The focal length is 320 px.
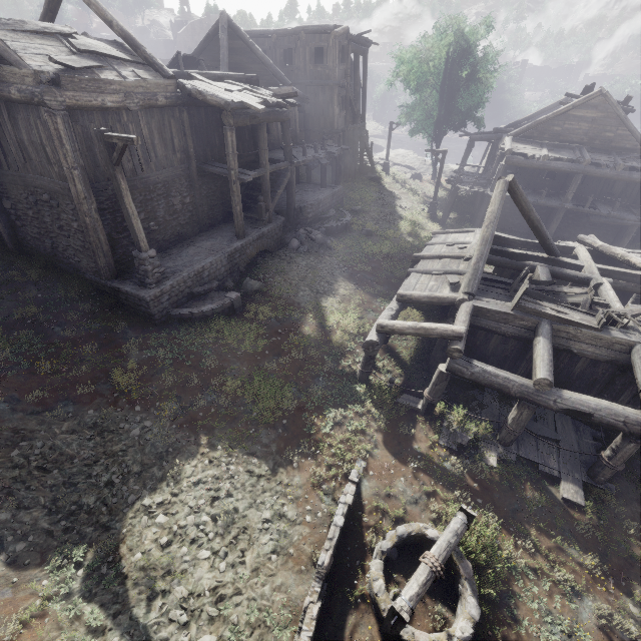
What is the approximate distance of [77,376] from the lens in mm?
9250

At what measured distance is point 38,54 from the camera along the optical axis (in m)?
9.20

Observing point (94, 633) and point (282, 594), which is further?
point (282, 594)

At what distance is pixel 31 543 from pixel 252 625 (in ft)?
14.5

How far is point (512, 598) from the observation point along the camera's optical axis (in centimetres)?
657

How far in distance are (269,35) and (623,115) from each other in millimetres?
23563

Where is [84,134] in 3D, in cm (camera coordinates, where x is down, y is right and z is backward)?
(-579, -735, -998)

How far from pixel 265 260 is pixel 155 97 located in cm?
744

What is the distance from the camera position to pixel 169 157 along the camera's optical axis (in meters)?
12.9

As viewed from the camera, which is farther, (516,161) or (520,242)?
(516,161)

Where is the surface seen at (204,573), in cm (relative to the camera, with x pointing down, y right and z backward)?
(507, -232, -643)

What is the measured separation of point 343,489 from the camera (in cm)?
802

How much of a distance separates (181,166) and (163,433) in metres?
10.8

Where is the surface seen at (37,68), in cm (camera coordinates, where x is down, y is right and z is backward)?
(-700, -786, -891)

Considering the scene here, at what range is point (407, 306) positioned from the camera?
50.4 feet

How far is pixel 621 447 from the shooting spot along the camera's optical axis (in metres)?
7.93

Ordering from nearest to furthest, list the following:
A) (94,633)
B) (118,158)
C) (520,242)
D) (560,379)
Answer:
(94,633), (118,158), (560,379), (520,242)

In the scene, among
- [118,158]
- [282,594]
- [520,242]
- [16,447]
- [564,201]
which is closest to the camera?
[282,594]

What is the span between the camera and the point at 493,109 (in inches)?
2318

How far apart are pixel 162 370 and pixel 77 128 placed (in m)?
7.81

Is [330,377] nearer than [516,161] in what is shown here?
Yes

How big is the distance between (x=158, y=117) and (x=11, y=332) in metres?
8.94

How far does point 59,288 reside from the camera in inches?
460
